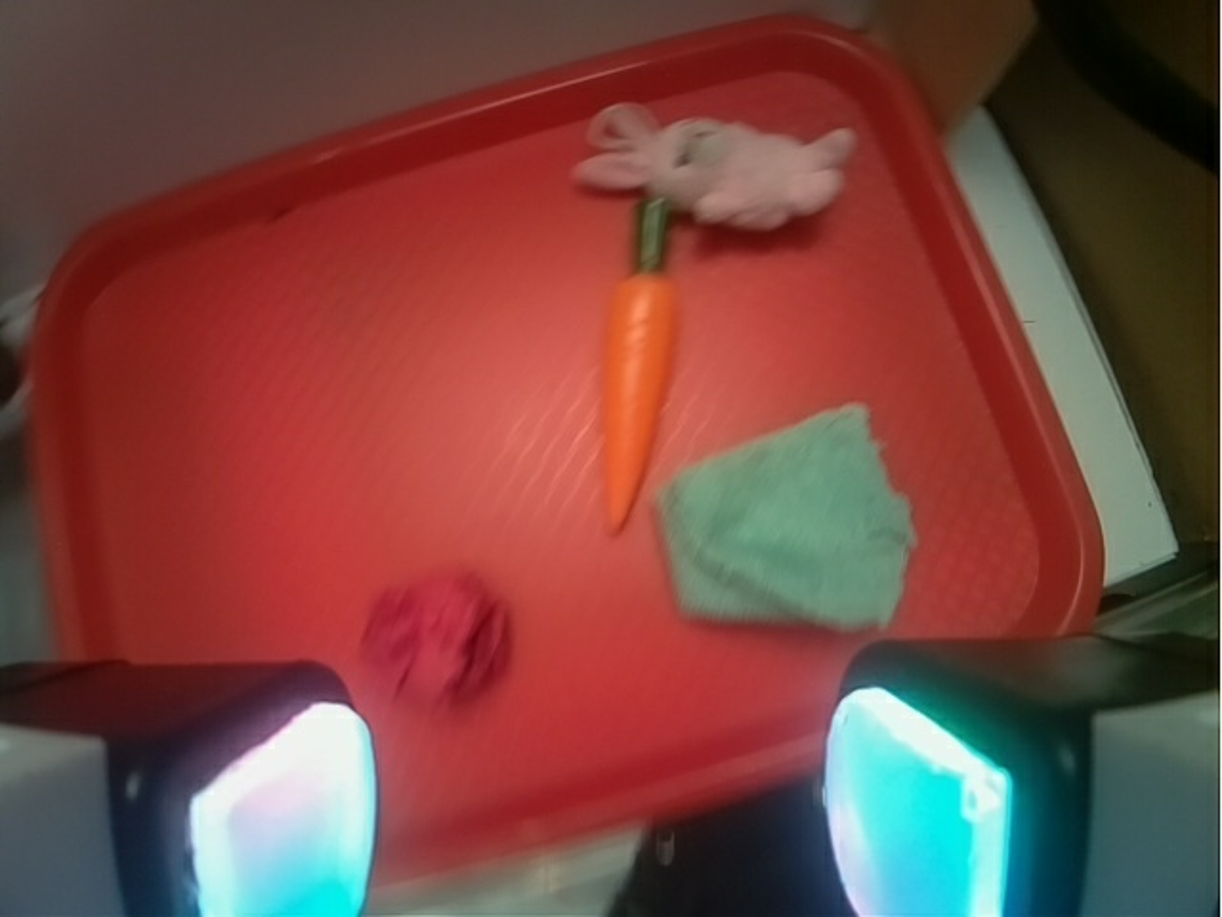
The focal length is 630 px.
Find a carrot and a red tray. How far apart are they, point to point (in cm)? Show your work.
Carrot: at (640, 367), depth ≈ 24.3 cm
Red tray: at (306, 383), depth ≈ 26.8 cm
Offset in the image plane ≈ 14.1 cm
Depth offset = 26.8 - 24.3 = 2.5 cm
Straight-line distance = sqrt(offset in the image plane^2 + depth offset^2) = sqrt(14.1^2 + 2.5^2) = 14.3 cm
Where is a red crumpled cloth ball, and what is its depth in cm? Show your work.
Location: (438, 637)
Edge pixels: (365, 661), (511, 624)
Size in the image = sqrt((511 - 365)^2 + (661 - 624)^2) = 151 px
Physical size ≈ 5.4 cm
Depth = focal length * physical size / size in the image = 630 * 5.4 / 151 = 22.5 cm
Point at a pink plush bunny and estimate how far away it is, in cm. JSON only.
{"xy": [726, 169], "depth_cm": 24.4}
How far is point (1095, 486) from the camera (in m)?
0.25
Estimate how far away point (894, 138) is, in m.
0.27
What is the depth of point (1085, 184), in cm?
24.1
